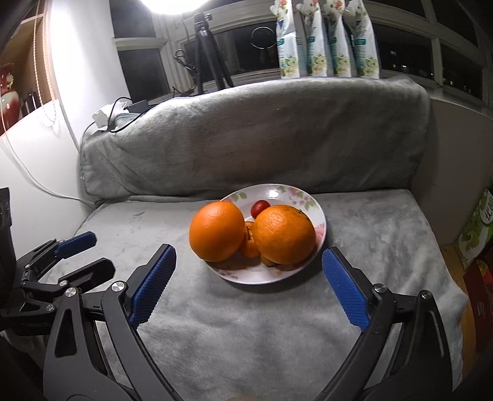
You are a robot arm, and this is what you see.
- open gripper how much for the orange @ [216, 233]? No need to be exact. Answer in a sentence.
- The width across the orange @ [216, 233] works out to 6 centimetres.
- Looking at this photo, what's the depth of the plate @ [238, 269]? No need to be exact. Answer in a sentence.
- In this image, the depth of the plate @ [238, 269] is roughly 22 centimetres.
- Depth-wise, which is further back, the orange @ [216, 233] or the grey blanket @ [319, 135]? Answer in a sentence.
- In terms of distance to the camera, between the orange @ [216, 233] and the grey blanket @ [319, 135] the larger belongs to the grey blanket.
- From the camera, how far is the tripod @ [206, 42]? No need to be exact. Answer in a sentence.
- The range from the camera to the tripod @ [206, 42] is 30 centimetres.
